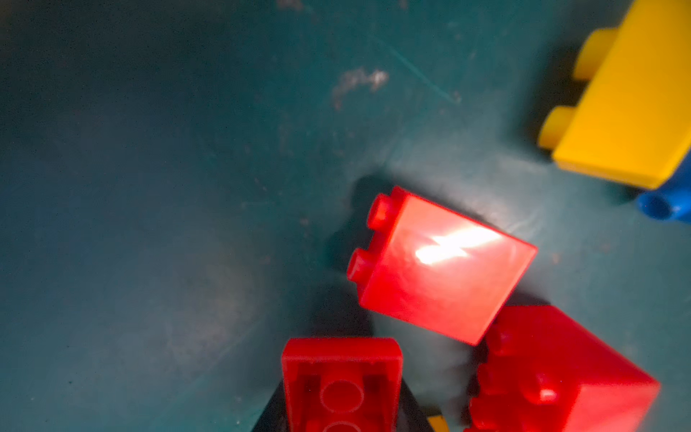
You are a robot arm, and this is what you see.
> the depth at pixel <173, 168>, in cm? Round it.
about 7 centimetres
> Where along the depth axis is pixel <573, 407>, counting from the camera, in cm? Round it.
about 6 centimetres
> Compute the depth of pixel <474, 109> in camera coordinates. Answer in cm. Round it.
about 7 centimetres
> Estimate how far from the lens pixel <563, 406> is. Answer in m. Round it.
about 0.06 metres
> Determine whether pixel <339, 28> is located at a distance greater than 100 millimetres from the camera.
nope
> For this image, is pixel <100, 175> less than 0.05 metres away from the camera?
nope
